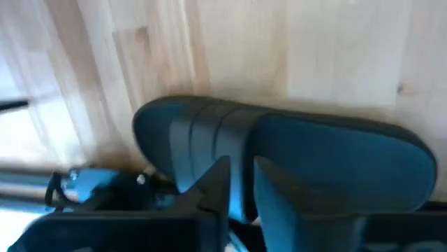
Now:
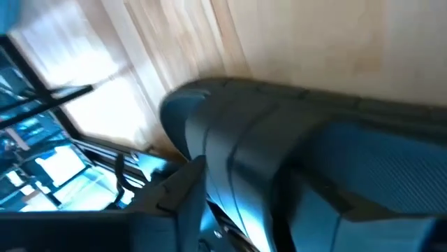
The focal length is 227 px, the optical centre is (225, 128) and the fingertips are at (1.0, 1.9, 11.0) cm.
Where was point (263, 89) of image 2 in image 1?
[223, 102]
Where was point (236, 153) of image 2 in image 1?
[217, 135]
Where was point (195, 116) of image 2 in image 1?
[179, 117]
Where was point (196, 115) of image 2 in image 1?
[180, 116]
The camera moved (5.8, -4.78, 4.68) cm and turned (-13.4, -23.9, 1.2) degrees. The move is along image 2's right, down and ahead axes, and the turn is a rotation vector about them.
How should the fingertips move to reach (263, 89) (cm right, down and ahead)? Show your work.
In image 1: (223, 102)
Lens distortion: small
Corrected for the turn = (223, 102) rotated by (13.4, 23.9, -1.2) degrees = (325, 39)
Disparity in x = 325 - 263 = 62 px
Pixels from centre = 325 - 225 = 100 px
Depth = (focal length × move right - pixels from centre × move ahead) / disparity = (227 × 5.8 - 100 × 4.68) / 62 = (1316.6 - 468) / 62 = 848.6 / 62 = 13.7 cm
Right of the camera = (x - centre x) × depth / focal length = (263 - 225) × 13.7 / 227 = 2.3 cm
Down from the camera = (y - centre y) × depth / focal length = (89 - 128) × 13.7 / 227 = -2.4 cm
From the fingertips = (right, down, depth) - fingertips = (2.3, -2.4, 13.7) - (1.0, 1.9, 11.0) = (1.3, -4.3, 2.7) cm
Is that point where the fingertips would close? no
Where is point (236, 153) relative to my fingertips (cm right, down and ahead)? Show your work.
In image 1: (217, 135)
Lens distortion: small
Corrected for the turn = (217, 135) rotated by (13.4, 23.9, -1.2) degrees = (317, 78)
Disparity in x = 317 - 236 = 81 px
Pixels from centre = 317 - 225 = 92 px
Depth = (focal length × move right - pixels from centre × move ahead) / disparity = (227 × 5.8 - 92 × 4.68) / 81 = (1316.6 - 430.56) / 81 = 886.04 / 81 = 10.9 cm
Right of the camera = (x - centre x) × depth / focal length = (236 - 225) × 10.9 / 227 = 0.5 cm
Down from the camera = (y - centre y) × depth / focal length = (153 - 128) × 10.9 / 227 = 1.2 cm
From the fingertips = (right, down, depth) - fingertips = (0.5, 1.2, 10.9) - (1.0, 1.9, 11.0) = (-0.5, -0.7, -0.1) cm
Is that point where the fingertips would close? yes
